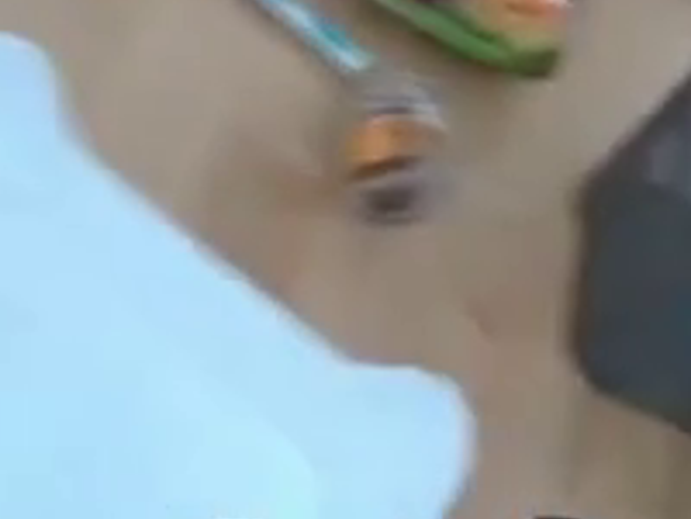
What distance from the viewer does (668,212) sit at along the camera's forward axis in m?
0.452

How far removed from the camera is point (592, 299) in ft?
1.587

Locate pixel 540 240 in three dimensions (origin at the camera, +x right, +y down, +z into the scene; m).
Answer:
(0.086, -0.008, 0.505)

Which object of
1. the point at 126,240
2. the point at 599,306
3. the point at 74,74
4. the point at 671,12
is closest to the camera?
the point at 126,240

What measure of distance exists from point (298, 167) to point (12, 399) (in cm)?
15.8

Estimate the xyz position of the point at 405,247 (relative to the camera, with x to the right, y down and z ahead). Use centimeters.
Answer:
(2.4, -0.4, 46.6)

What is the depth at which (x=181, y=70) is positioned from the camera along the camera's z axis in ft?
1.480

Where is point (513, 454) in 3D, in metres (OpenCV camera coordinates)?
(0.067, 0.079, 0.448)

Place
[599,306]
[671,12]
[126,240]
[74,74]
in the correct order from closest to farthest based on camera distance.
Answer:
[126,240]
[74,74]
[599,306]
[671,12]

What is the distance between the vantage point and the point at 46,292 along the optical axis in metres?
0.373

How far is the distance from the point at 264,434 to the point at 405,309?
8.9cm

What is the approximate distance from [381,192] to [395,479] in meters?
0.128

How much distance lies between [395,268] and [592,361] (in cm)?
9.5

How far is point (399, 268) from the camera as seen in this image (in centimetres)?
46.1

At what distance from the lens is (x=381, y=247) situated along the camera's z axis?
0.461m

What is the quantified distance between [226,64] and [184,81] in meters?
0.022

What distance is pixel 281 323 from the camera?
1.161 ft

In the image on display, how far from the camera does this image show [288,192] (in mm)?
450

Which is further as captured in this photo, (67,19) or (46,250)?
(67,19)

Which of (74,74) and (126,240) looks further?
(74,74)

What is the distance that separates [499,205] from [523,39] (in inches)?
2.84

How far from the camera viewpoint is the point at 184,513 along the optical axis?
1.217ft
